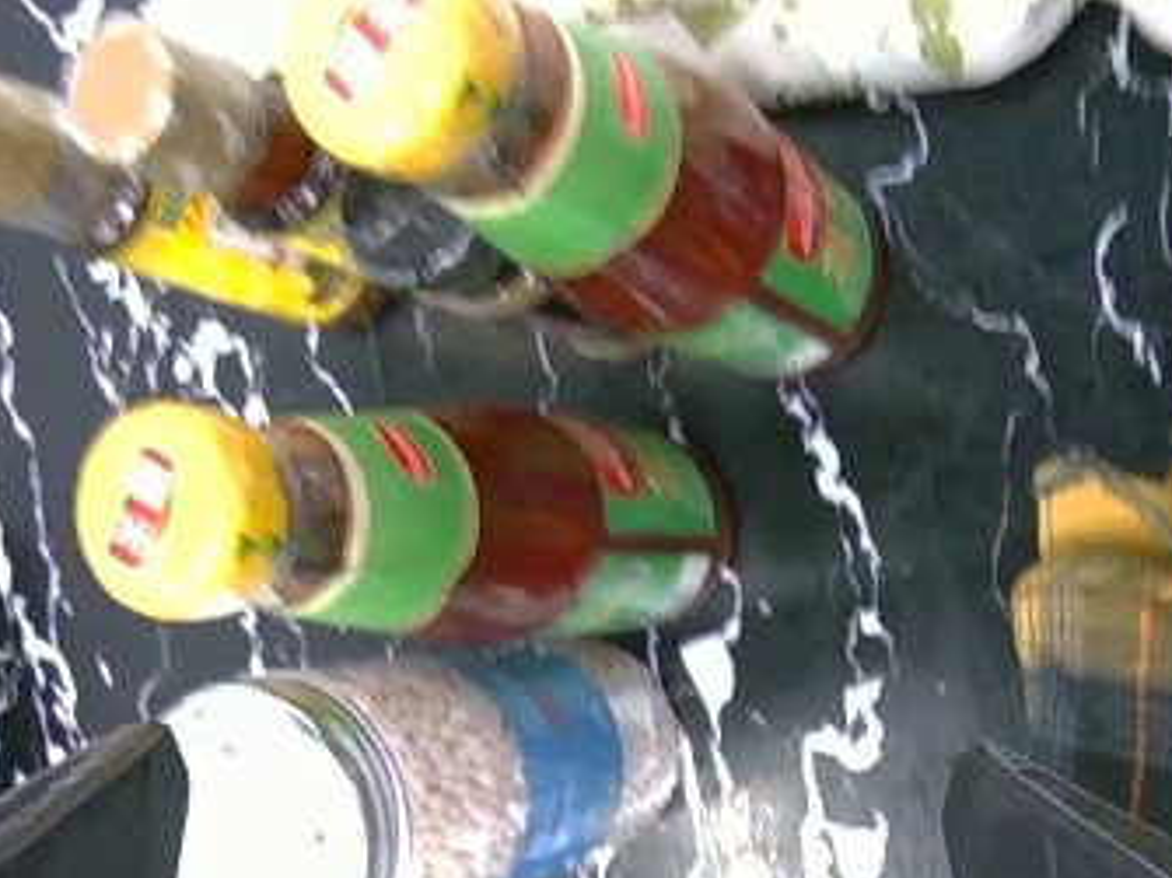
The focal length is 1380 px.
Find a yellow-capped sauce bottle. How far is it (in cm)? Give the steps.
Pixel: (596, 155)
Edges: (517, 263), (653, 51)
Apparent size = sqrt((653 - 517)^2 + (263 - 51)^2) = 252 px
Physical size ≈ 4.2 cm
Distance from the camera = focal length * physical size / apparent size = 1380 * 4.2 / 252 = 23.0 cm
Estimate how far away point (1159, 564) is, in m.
0.298
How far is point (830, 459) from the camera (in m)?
0.354
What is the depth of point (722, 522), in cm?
35.4
